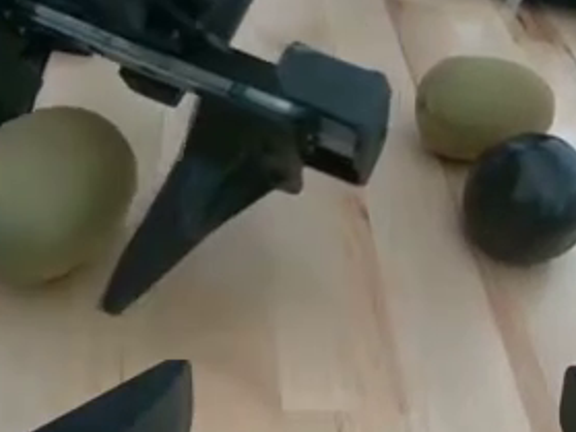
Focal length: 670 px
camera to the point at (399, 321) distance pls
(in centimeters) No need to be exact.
~26 cm
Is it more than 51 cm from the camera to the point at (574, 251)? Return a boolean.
False
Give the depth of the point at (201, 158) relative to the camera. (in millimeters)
~209 mm
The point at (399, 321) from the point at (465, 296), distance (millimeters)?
~36 mm
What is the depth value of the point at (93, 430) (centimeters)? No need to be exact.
~8 cm
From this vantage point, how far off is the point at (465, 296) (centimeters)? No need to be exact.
~28 cm
